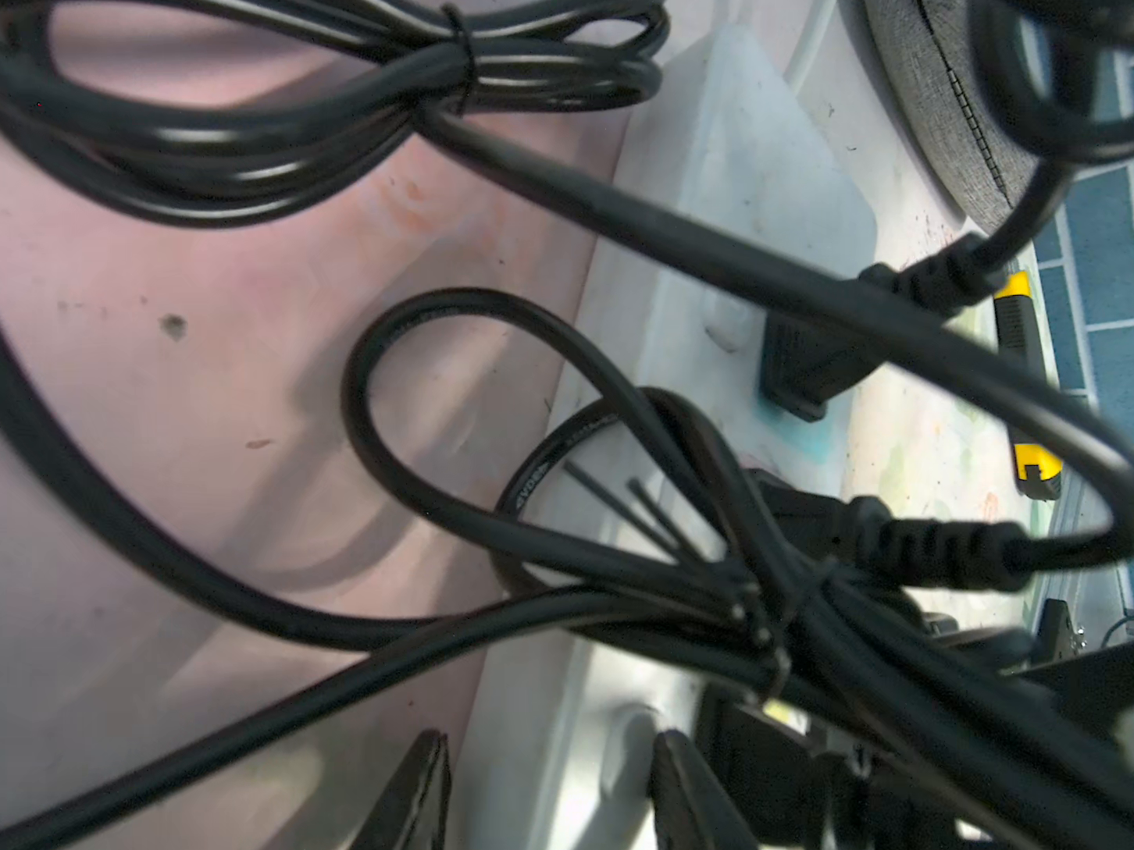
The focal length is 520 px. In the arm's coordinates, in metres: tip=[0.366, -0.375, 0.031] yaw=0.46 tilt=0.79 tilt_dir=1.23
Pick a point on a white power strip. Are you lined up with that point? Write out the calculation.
White power strip: pixel (725, 154)
Going straight down, the gripper lands at: (540, 737)
Offset right in the picture ~ 0.040 m
Offset up in the picture ~ 0.108 m
Picture right, in the arm's axes = (cos(yaw), sin(yaw)) = (cos(0.46), sin(0.46)) = (0.896, 0.444)
Picture up, in the arm's axes = (-sin(yaw), cos(yaw)) = (-0.444, 0.896)
Move = offset right * picture right + offset up * picture up = 0.040 * (0.896, 0.444) + 0.108 * (-0.444, 0.896) = (-0.012, 0.115) m
New position = tip + move = (0.366, -0.375) + (-0.012, 0.115) = (0.354, -0.260) m
Length of the move = sqrt((-0.012)**2 + 0.115**2) = 0.116 m
Lined up (within 0.02 m)? 0.116 >= 0.02, so no
